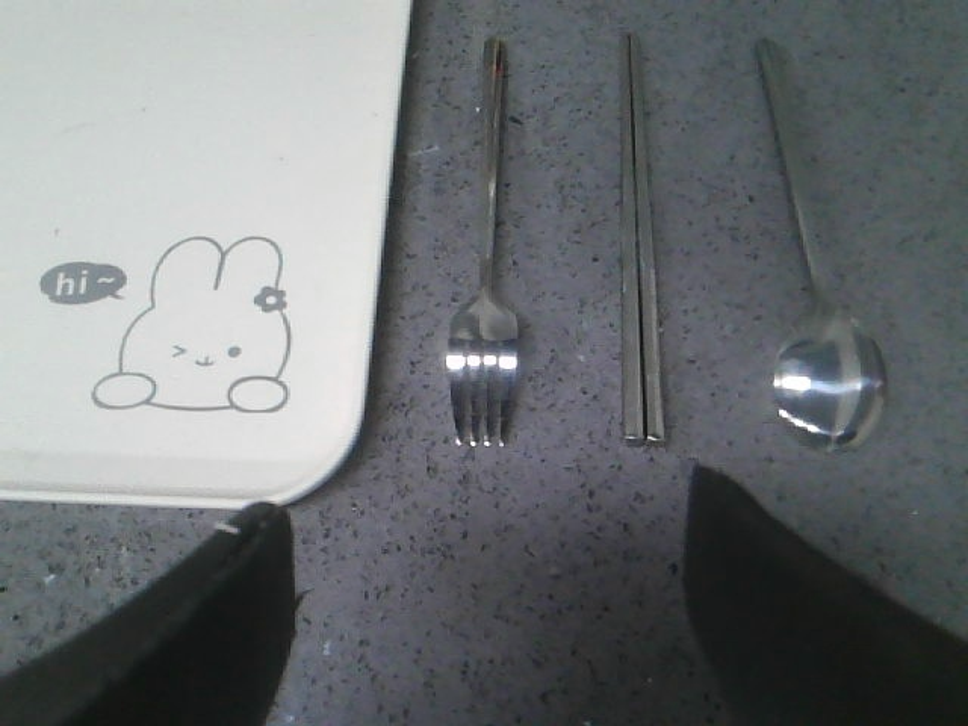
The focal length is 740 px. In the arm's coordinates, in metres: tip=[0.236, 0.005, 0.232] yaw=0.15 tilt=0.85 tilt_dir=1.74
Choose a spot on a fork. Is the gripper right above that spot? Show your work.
Fork: at (481, 347)
Where the gripper would land: (509, 645)
Error right in the picture: about -0.007 m
Error up in the picture: about 0.098 m
Picture right, in the arm's axes = (cos(yaw), sin(yaw)) = (cos(0.15), sin(0.15)) = (0.989, 0.149)
Picture up, in the arm's axes = (-sin(yaw), cos(yaw)) = (-0.149, 0.989)
Move = error right * picture right + error up * picture up = -0.007 * (0.989, 0.149) + 0.098 * (-0.149, 0.989) = (-0.022, 0.096) m
Goal = tip + move = (0.236, 0.005) + (-0.022, 0.096) = (0.214, 0.101) m
Distance to move = sqrt((-0.022)^2 + 0.096^2) = 0.098 m
Lined up (within 0.02 m)? 0.098 >= 0.02, so no
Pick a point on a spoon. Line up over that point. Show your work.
Spoon: at (828, 374)
Where the gripper would land: (509, 645)
Error right in the picture: about 0.112 m
Error up in the picture: about 0.086 m
Picture right, in the arm's axes = (cos(yaw), sin(yaw)) = (cos(0.15), sin(0.15)) = (0.989, 0.149)
Picture up, in the arm's axes = (-sin(yaw), cos(yaw)) = (-0.149, 0.989)
Move = error right * picture right + error up * picture up = 0.112 * (0.989, 0.149) + 0.086 * (-0.149, 0.989) = (0.098, 0.102) m
Goal = tip + move = (0.236, 0.005) + (0.098, 0.102) = (0.334, 0.107) m
Distance to move = sqrt(0.098^2 + 0.102^2) = 0.141 m
Lined up to begin with (within 0.02 m)? 0.141 >= 0.02, so no
